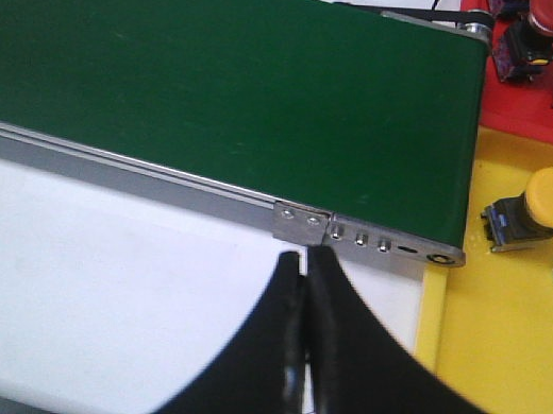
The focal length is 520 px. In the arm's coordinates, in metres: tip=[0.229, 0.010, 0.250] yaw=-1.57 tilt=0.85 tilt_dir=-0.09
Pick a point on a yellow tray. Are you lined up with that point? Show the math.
Yellow tray: at (504, 344)
Spot straight below the gripper: (280, 378)
Offset right in the image ≈ 0.145 m
Offset up in the image ≈ 0.019 m
Image right, in the arm's axes = (cos(yaw), sin(yaw)) = (cos(-1.57), sin(-1.57)) = (0.001, -1.000)
Image up, in the arm's axes = (-sin(yaw), cos(yaw)) = (1.000, 0.001)
Move = offset right × image right + offset up × image up = 0.145 × (0.001, -1.000) + 0.019 × (1.000, 0.001) = (0.019, -0.145) m
New position = tip + move = (0.229, 0.010) + (0.019, -0.145) = (0.248, -0.135) m
Distance to move = √(0.019² + (-0.145)²) = 0.146 m
Lined up (within 0.02 m)? 0.146 ≥ 0.02, so no
